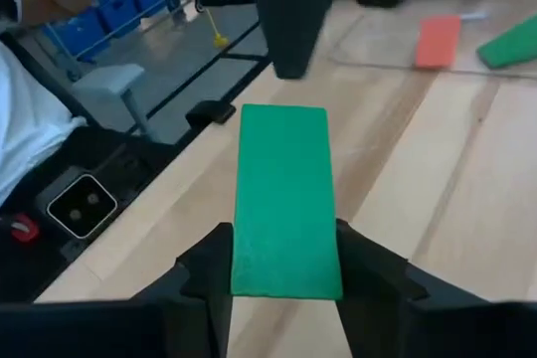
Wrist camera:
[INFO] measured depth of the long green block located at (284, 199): 97 millimetres
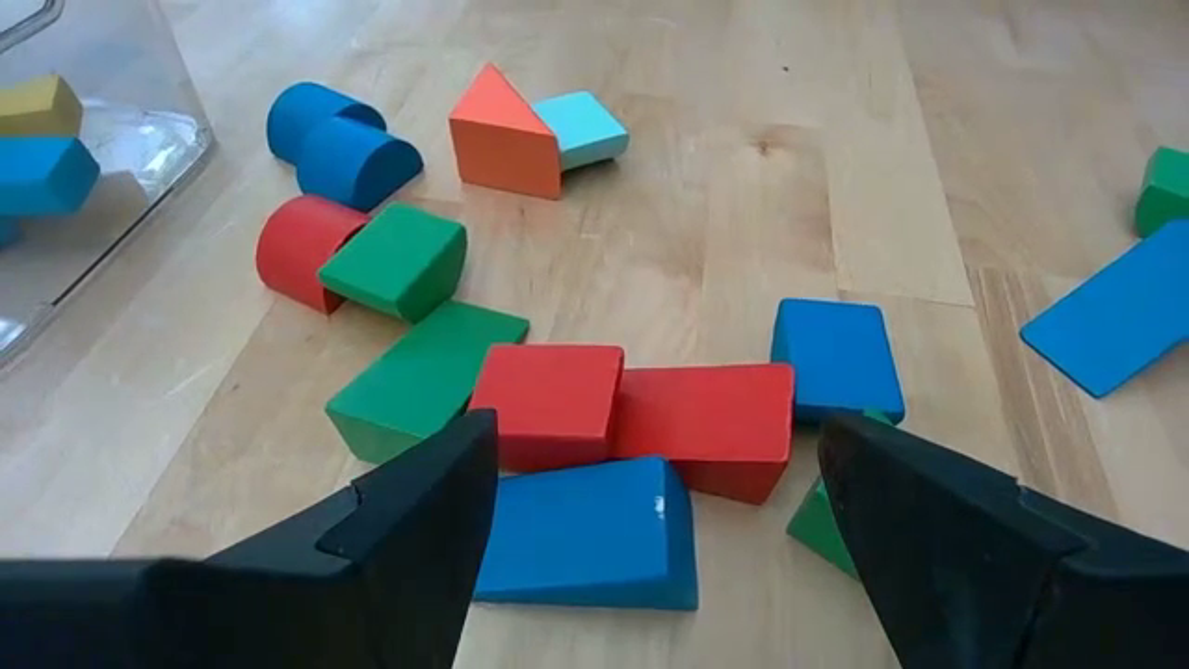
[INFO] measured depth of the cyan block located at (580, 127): 233 millimetres
